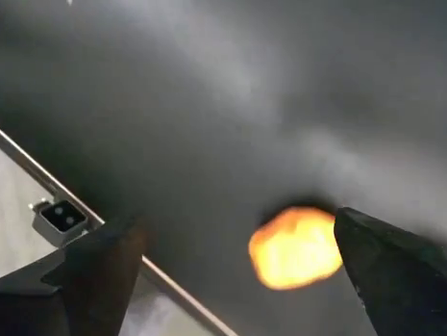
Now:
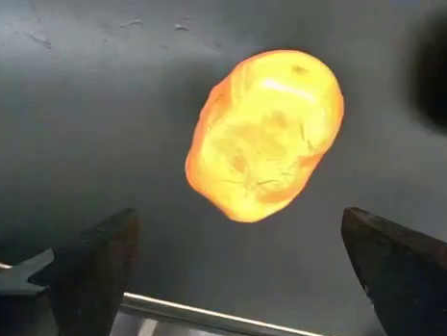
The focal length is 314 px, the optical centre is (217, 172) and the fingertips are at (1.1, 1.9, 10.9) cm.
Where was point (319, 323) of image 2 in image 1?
out of view
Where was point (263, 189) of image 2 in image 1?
[287, 275]
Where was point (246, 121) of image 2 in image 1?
[295, 244]
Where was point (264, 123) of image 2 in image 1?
[303, 250]
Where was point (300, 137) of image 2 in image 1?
[316, 264]
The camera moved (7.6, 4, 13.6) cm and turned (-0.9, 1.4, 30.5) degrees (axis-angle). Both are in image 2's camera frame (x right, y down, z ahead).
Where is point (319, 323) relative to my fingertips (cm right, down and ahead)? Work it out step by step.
Same point in image 1: out of view, so can't triangulate
Depth ≈ 24.4 cm
Right of the camera = (x - centre x) * depth / focal length = (319 - 217) * 24.4 / 314 = 7.9 cm
Down from the camera = (y - centre y) * depth / focal length = (323 - 172) * 24.4 / 314 = 11.7 cm
Offset = (right, down, depth) - fingertips = (7.9, 11.7, 24.4) - (1.1, 1.9, 10.9) = (6.8, 9.8, 13.5) cm
Between the fingers? no
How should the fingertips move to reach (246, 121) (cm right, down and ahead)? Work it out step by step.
Same point in image 1: (295, 244)
Lens distortion: small
Without the rotation = (295, 244) rotated by (0.9, -1.4, -30.5) degrees = (311, 192)
Shift in y = 192 - 121 = 71 px
Pixels from centre = 192 - 172 = 20 px
Depth = (focal length * move down - pixels from centre * move ahead) / shift = (314 * 4 - 20 * 13.6) / 71 = (1256 - 272) / 71 = 984 / 71 = 13.9 cm
Right of the camera = (x - centre x) * depth / focal length = (246 - 217) * 13.9 / 314 = 1.3 cm
Down from the camera = (y - centre y) * depth / focal length = (121 - 172) * 13.9 / 314 = -2.3 cm
Offset = (right, down, depth) - fingertips = (1.3, -2.3, 13.9) - (1.1, 1.9, 10.9) = (0.2, -4.2, 3.0) cm
Between the fingers? no
